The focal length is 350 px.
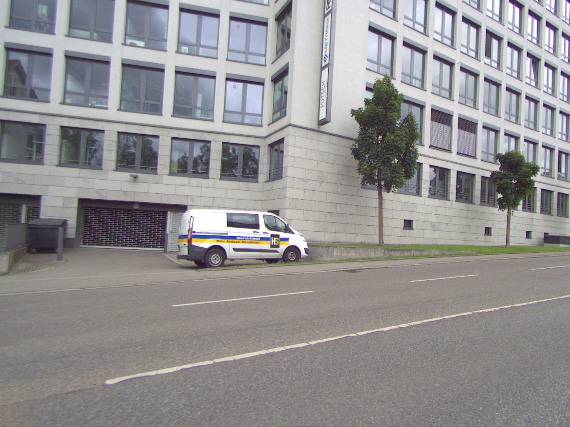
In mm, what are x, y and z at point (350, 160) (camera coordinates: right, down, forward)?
(3609, -2819, 19101)

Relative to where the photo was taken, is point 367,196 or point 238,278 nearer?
point 238,278

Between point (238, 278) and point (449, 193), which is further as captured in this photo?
point (449, 193)

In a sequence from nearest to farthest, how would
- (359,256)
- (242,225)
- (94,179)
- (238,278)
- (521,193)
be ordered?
1. (238,278)
2. (242,225)
3. (359,256)
4. (94,179)
5. (521,193)

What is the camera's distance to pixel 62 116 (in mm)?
18721

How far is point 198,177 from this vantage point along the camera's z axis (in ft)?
64.2

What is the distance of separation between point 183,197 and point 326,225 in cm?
785

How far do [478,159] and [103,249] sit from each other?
24289mm

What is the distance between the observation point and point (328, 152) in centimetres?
1845

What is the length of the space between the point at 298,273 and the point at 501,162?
18.7 m

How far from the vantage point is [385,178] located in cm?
1721

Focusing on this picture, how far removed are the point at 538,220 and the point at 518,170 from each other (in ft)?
32.7

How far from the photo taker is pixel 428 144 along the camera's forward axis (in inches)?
864

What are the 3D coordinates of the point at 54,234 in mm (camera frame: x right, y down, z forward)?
(-10255, 909, 16353)

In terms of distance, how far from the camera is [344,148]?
18914 mm

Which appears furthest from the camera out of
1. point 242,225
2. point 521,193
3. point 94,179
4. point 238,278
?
point 521,193

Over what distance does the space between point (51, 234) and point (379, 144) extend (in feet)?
50.7

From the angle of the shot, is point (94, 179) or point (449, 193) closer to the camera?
point (94, 179)

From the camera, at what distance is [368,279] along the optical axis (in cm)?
904

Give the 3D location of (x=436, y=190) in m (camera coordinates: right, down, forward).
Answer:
(10.51, -1.56, 23.66)

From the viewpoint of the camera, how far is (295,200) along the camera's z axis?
1753 centimetres

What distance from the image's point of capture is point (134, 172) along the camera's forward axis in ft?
61.6

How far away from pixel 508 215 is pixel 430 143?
384 inches
